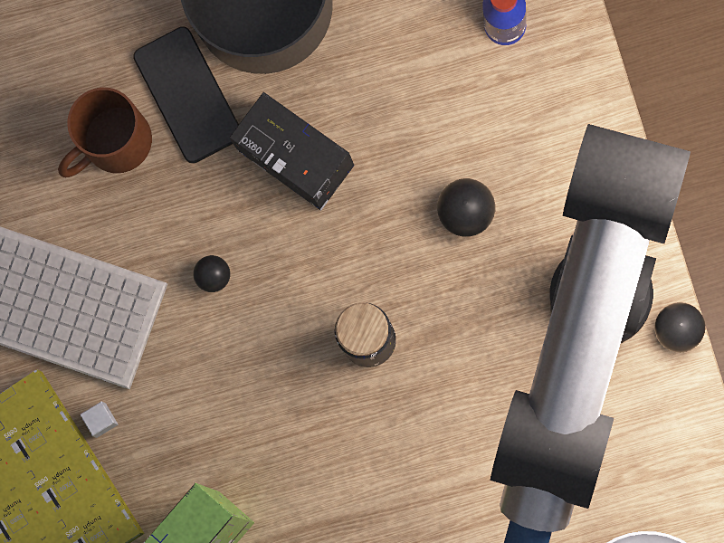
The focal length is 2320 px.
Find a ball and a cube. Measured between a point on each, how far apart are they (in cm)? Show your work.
Ball: at (466, 207), depth ≈ 261.7 cm
Cube: at (99, 419), depth ≈ 265.1 cm
Gap across the image ≈ 48.2 cm
Depth gap = 265.1 - 261.7 = 3.4 cm
Distance = √(gap across the image² + depth gap²) = √(48.2² + 3.4²) = 48.3 cm
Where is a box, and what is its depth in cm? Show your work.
Position in the image: (291, 150)
Edge pixels: (245, 117), (339, 185)
Size in the image = √((339 - 245)² + (185 - 117)²) = 116 px
Actual size ≈ 13.5 cm
Distance from the camera = focal length · actual size / size in the image = 2320 · 13.5 / 116 = 270.0 cm
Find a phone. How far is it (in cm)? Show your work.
Position in the image: (186, 94)
Edge pixels: (158, 38), (217, 151)
Size in the image = √((217 - 158)² + (151 - 38)²) = 127 px
Actual size ≈ 15.4 cm
Distance from the camera = focal length · actual size / size in the image = 2320 · 15.4 / 127 = 281.3 cm
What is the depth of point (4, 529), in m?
2.641
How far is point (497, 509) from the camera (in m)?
2.632
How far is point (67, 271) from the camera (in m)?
2.691
